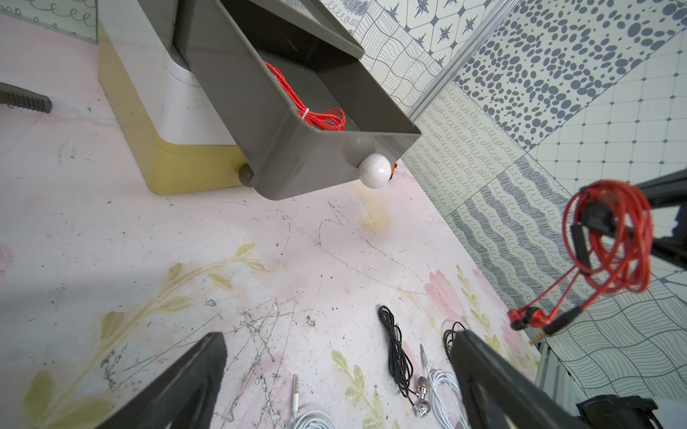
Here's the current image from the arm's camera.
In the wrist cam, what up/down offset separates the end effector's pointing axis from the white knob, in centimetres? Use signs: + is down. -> -2.6
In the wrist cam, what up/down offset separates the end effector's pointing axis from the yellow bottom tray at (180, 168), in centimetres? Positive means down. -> -0.9
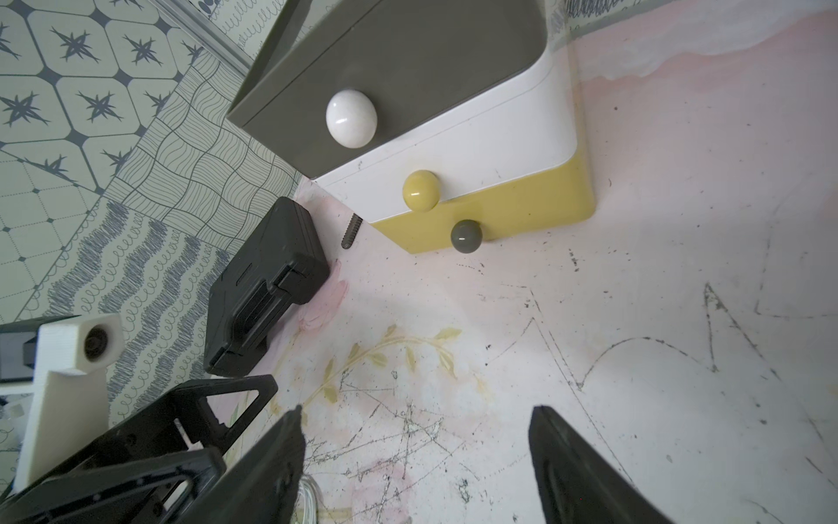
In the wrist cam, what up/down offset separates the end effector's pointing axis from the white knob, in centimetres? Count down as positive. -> -8.2
